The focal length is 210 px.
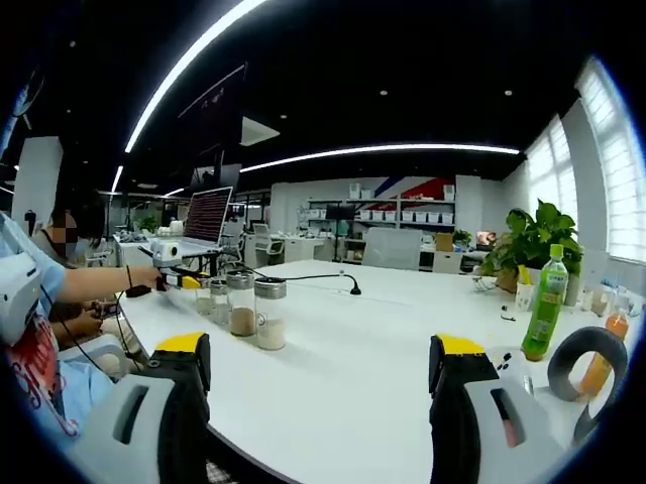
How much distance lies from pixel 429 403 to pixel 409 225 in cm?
521.1

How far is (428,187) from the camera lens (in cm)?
481.7

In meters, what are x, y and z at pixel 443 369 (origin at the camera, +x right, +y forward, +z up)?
(0.054, 0.070, -0.057)

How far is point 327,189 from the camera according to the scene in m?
5.84

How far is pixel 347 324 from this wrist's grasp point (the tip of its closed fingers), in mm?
367

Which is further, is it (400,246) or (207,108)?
(400,246)

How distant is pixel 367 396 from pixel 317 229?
18.759 ft

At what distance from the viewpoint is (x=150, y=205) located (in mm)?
4524

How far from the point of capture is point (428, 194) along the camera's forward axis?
4.81 metres

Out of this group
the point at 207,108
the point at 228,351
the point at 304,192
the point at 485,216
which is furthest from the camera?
the point at 304,192

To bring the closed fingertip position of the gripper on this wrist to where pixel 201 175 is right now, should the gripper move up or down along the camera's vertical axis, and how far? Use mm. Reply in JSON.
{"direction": "up", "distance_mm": 722}

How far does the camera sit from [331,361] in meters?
0.31

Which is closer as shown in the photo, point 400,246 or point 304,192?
point 400,246

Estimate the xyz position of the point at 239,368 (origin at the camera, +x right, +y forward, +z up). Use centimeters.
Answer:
(-12.4, 26.5, -19.4)

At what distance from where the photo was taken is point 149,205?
14.782 ft

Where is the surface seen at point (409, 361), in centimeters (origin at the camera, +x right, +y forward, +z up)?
(14.9, 29.8, -20.4)

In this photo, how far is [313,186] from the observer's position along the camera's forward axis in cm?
597.5

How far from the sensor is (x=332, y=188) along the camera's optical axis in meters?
5.80

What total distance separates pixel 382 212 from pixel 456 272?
3.05 m

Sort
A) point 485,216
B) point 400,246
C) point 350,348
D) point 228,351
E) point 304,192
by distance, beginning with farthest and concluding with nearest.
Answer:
point 304,192, point 485,216, point 400,246, point 350,348, point 228,351

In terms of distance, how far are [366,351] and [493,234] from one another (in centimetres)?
346.0

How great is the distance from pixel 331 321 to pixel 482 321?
41.2 cm

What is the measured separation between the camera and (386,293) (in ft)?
2.32

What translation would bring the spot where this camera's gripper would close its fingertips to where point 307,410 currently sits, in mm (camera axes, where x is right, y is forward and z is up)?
(-28, 67, -147)

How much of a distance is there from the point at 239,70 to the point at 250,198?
5.88 metres

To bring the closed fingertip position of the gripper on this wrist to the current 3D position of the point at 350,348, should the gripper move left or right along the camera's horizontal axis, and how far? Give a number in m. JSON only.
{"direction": "right", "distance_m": 0.042}

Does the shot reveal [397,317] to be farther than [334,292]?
No
